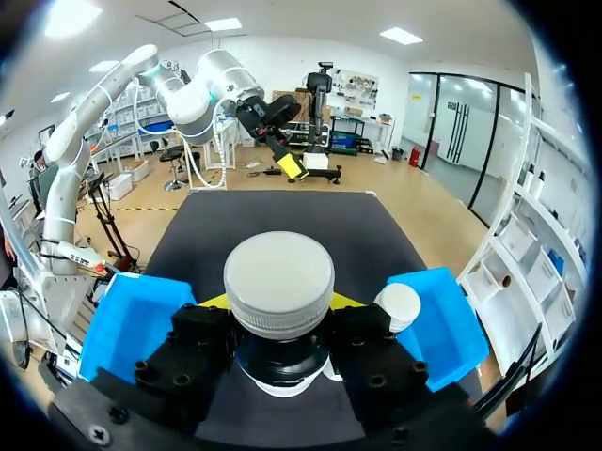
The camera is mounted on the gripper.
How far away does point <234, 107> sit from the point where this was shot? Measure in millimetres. 345
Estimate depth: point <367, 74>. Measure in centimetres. 328.9
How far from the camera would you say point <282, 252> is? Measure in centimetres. 8.0
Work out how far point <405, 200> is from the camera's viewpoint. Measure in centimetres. 238.0
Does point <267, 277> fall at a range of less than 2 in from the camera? No.
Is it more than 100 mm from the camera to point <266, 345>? No.
